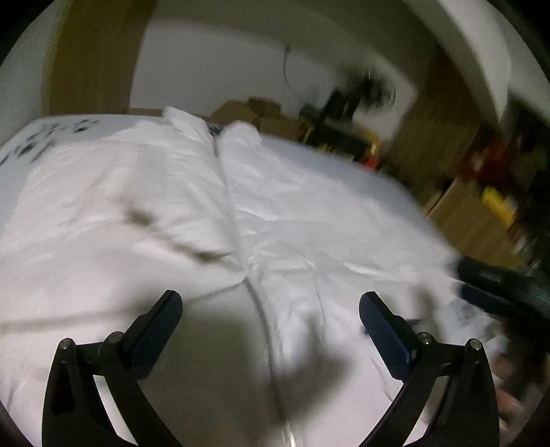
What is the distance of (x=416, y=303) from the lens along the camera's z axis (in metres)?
0.233

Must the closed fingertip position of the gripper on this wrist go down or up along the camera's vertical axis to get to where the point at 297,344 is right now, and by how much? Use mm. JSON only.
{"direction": "down", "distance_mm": 54}

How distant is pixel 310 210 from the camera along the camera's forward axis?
0.318 meters

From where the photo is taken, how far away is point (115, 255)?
0.142 metres

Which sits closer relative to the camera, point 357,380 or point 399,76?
point 357,380

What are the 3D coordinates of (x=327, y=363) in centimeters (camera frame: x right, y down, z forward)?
(4.5, 11.2, 14.6)

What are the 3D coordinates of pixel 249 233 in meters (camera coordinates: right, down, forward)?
(-0.027, 0.006, 0.240)

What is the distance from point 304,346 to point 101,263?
177mm

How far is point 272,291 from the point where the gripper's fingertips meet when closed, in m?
0.056

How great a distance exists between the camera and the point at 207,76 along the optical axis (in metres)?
1.333

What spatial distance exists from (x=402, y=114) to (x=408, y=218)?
218.9 cm

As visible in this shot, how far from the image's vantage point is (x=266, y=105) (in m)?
1.404

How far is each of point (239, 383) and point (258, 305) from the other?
64 mm

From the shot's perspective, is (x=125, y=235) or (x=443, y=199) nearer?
(x=125, y=235)

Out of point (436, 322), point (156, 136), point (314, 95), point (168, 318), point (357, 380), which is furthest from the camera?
point (314, 95)

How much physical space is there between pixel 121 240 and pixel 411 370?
0.718ft

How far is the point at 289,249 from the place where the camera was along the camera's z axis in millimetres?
247

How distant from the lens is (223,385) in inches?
4.27

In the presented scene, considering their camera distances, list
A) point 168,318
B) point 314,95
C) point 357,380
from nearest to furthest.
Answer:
point 168,318 < point 357,380 < point 314,95

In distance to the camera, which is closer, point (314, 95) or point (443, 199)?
point (443, 199)

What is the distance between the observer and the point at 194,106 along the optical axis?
4.912ft

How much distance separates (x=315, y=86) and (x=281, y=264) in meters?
1.918

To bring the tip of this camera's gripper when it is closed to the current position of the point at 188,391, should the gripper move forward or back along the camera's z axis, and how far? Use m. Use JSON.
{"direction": "back", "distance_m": 0.034}

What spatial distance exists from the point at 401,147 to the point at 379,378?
8.315 feet

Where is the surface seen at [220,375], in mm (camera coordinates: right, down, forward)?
(-35, 97, 113)

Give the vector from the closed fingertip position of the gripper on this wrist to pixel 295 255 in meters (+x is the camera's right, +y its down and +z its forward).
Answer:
(0.026, -0.004, 0.110)

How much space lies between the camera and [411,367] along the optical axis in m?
0.051
